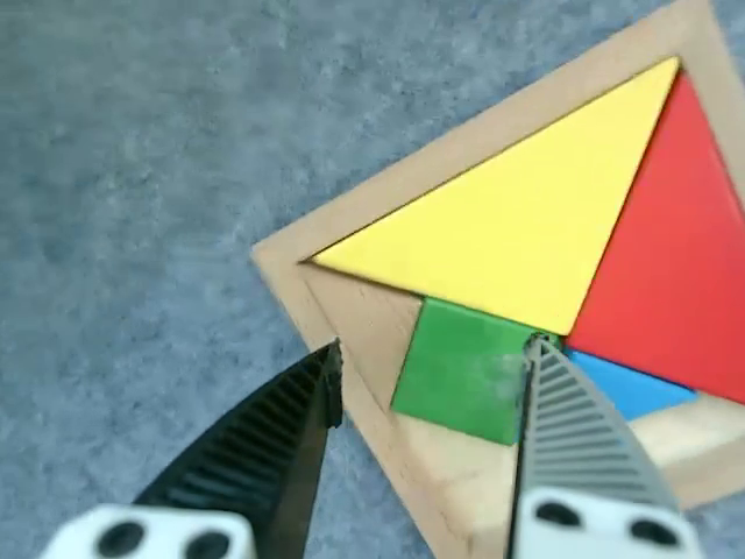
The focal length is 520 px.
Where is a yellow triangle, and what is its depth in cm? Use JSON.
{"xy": [524, 221], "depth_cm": 12.7}
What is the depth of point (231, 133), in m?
0.138
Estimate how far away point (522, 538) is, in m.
0.070
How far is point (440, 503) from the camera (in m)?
0.156
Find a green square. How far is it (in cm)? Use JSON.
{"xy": [460, 367], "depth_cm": 13.9}
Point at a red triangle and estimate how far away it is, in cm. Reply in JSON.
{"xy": [681, 268], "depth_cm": 12.6}
